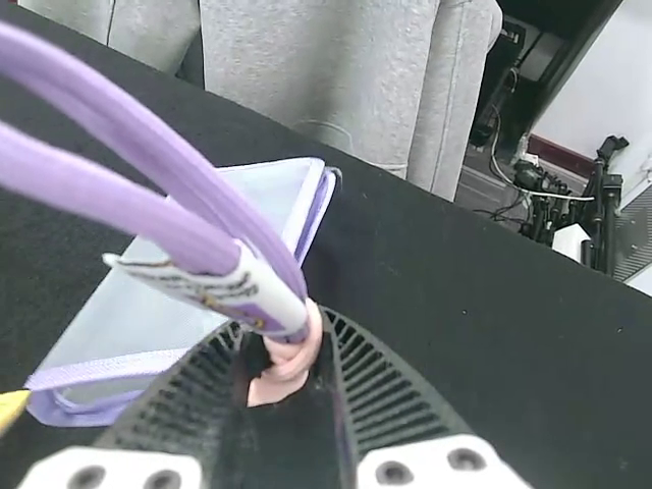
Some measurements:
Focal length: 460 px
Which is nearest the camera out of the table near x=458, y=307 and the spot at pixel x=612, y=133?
The table near x=458, y=307
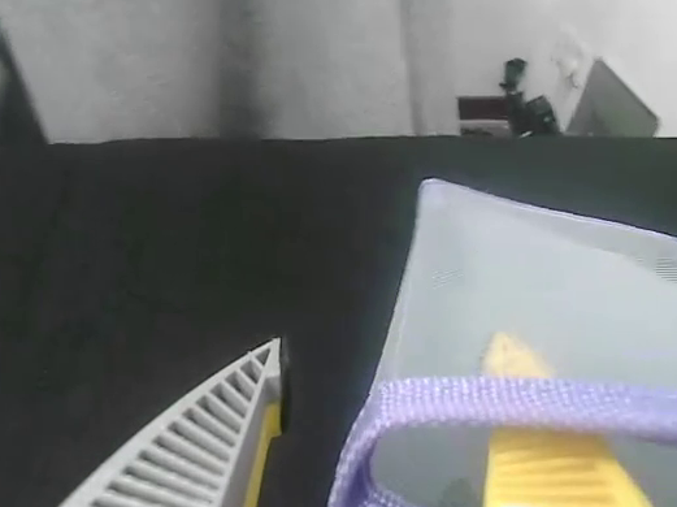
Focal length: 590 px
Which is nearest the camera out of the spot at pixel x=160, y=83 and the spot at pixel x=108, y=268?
The spot at pixel x=108, y=268
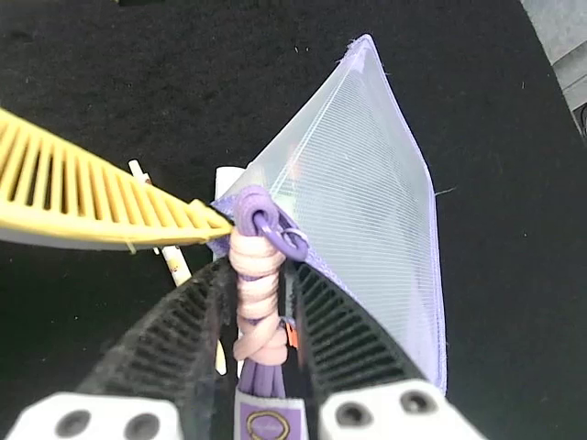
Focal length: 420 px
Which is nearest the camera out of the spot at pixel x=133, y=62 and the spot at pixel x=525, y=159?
The spot at pixel x=133, y=62
